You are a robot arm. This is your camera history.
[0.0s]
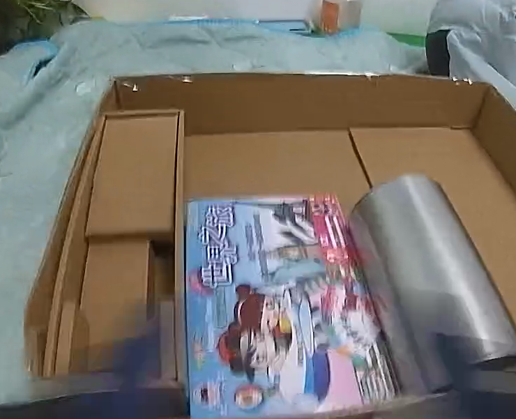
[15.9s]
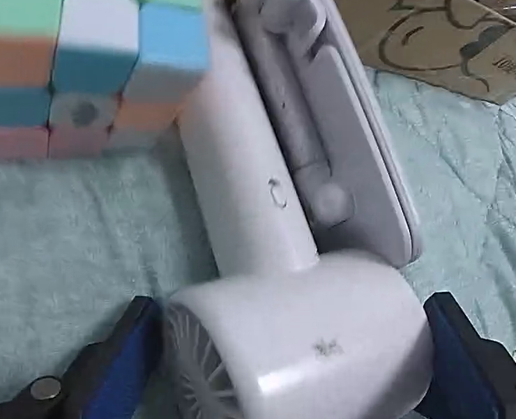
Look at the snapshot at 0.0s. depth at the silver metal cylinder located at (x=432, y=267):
29 cm.
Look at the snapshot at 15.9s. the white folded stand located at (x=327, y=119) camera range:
13 cm.
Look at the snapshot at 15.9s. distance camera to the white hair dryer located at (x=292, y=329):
10 cm.
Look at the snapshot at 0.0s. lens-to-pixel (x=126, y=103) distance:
51 cm.
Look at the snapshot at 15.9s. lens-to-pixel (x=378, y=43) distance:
23 cm.
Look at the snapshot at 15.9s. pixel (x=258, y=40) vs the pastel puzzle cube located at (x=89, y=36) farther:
Pixel (x=258, y=40).
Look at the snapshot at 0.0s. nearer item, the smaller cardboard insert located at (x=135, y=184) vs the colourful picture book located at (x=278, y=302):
The colourful picture book.
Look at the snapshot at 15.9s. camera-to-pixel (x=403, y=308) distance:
11 cm.
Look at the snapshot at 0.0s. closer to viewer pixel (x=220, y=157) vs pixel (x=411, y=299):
Pixel (x=411, y=299).
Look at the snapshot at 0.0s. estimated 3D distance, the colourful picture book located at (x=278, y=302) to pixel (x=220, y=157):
25 cm.
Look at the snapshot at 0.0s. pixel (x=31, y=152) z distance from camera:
53 cm.
